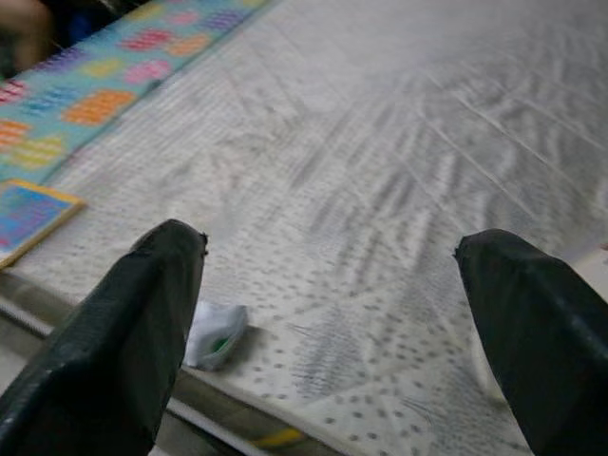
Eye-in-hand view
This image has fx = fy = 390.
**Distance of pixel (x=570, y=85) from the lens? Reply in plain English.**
The distance from the camera to pixel (x=570, y=85) is 702mm.

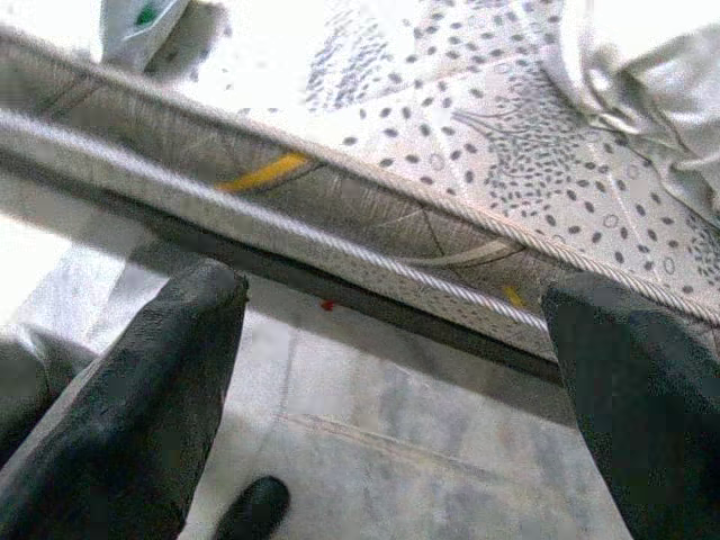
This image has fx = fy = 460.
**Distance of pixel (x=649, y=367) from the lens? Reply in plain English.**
The distance from the camera to pixel (x=649, y=367) is 67mm.

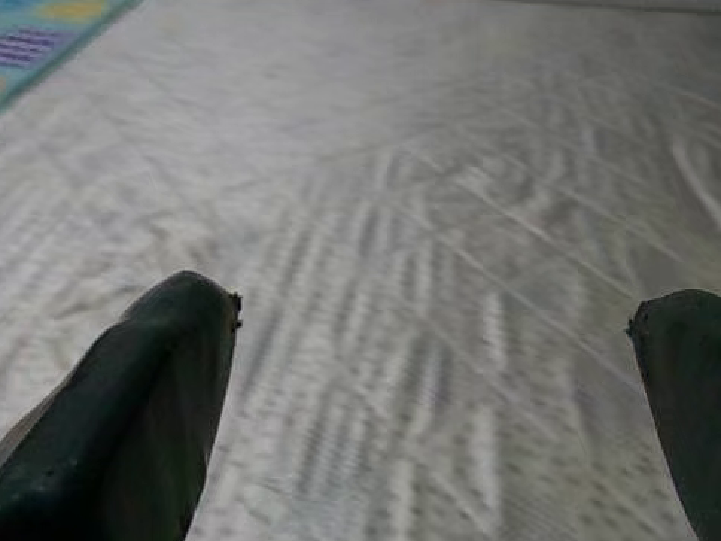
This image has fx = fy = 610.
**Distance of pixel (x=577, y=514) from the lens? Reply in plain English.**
The distance from the camera to pixel (x=577, y=514) is 417mm.

